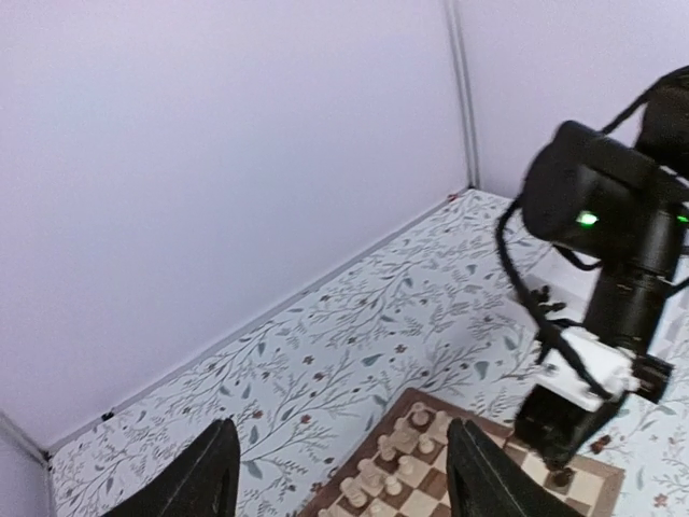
Seen from the camera, pixel (303, 463) lies at a depth of 403 mm.
Pixel (191, 116) sits 502 mm from the camera.
From the viewpoint of this photo, pixel (239, 191) is 590 mm away.
The z-distance from the camera to pixel (459, 359) is 482 mm.
